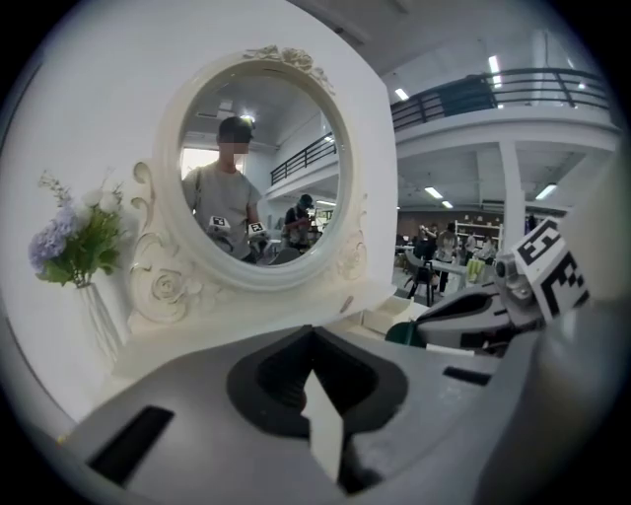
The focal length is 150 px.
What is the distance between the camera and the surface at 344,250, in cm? Looking through the camera, the surface at 344,250 is about 46.8cm away.
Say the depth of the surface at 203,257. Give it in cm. The camera is separated from the surface at 203,257 by 23.9cm.
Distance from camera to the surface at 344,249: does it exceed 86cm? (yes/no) No
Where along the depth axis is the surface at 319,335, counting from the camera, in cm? The surface at 319,335 is at a depth of 9.2cm.
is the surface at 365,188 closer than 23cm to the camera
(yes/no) No
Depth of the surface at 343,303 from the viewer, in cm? Relative to the camera, the surface at 343,303 sits at a depth of 37.4cm.
